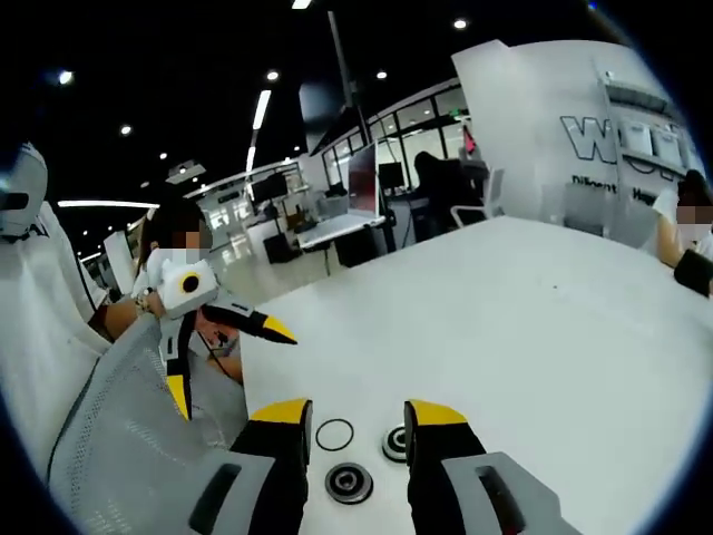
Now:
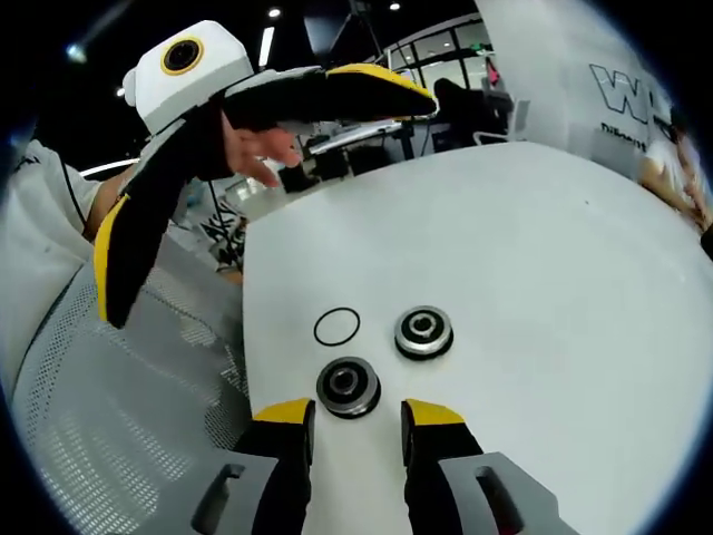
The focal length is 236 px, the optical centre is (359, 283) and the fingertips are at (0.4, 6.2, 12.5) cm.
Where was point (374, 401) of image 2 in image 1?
[369, 492]
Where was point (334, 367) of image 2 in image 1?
[337, 470]
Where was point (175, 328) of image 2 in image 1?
[185, 423]
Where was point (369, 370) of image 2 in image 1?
[364, 472]
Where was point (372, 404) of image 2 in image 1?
[368, 494]
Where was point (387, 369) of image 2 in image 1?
[378, 470]
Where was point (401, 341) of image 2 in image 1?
[388, 451]
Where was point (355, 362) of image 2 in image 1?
[353, 467]
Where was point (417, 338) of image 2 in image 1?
[400, 449]
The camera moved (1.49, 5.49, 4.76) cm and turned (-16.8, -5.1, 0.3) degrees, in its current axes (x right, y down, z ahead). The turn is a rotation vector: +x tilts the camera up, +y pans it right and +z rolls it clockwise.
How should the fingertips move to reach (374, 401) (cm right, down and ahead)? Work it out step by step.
Match in image 1: (369, 492)
Lens distortion: too large to triangulate
Estimated depth ~ 14.0 cm
Right of the camera ~ 1.0 cm
Down from the camera ~ 7.6 cm
From the fingertips = (right, down, depth) - fingertips = (1.0, 7.6, 14.0) - (0.4, 6.2, 12.5) = (0.6, 1.4, 1.5) cm
Between the fingers? maybe
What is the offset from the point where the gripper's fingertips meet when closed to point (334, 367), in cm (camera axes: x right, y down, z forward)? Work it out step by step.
Match in image 1: (337, 470)
Lens distortion: too large to triangulate
Estimated depth ~ 15.5 cm
Right of the camera ~ -1.7 cm
Down from the camera ~ 5.7 cm
From the fingertips = (right, down, depth) - fingertips = (-1.7, 5.7, 15.5) - (0.4, 6.2, 12.5) = (-2.1, -0.5, 3.0) cm
Between the fingers? no
